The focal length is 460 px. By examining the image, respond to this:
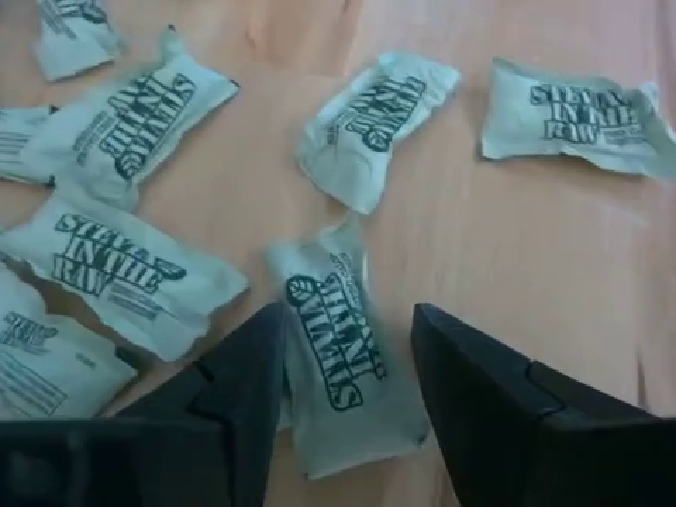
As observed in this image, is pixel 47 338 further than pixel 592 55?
No

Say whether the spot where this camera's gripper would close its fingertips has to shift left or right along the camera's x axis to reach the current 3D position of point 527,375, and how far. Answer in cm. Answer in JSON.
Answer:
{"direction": "right", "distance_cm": 2.4}

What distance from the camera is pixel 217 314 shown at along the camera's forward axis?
109 millimetres

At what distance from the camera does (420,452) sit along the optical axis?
0.101 m

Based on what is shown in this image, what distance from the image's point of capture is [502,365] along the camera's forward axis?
0.249 feet

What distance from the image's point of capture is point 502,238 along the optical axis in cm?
12.2

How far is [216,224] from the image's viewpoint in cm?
12.0

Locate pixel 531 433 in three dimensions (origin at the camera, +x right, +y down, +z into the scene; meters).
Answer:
(0.026, 0.024, 0.062)

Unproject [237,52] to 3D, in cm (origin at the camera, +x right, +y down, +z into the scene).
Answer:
(-3.2, -6.3, 14.3)

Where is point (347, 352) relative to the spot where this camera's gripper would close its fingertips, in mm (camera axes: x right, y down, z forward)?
(-3, 4, -9)

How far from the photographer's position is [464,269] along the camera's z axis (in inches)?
4.66

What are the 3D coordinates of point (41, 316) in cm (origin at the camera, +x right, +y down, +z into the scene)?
(-6.8, 1.4, 10.1)

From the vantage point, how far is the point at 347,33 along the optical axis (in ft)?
0.486

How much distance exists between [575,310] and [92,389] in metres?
0.114

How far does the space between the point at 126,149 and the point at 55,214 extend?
0.025 metres

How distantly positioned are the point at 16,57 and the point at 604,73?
0.605ft

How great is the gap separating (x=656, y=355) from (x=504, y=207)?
0.050 meters

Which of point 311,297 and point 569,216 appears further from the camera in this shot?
point 569,216

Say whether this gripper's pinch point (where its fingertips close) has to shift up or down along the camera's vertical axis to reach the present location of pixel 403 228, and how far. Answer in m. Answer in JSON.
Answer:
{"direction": "up", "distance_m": 0.025}

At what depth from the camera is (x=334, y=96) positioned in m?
0.138

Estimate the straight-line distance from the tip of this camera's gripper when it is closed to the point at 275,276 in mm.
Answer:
24

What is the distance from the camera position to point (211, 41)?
0.144 metres

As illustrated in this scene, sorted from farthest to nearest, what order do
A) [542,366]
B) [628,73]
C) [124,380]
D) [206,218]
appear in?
[628,73]
[206,218]
[124,380]
[542,366]

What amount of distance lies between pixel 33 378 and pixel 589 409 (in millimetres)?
105

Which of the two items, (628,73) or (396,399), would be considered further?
(628,73)

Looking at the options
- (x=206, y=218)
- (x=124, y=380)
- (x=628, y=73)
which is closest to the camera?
(x=124, y=380)

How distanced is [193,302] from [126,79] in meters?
0.069
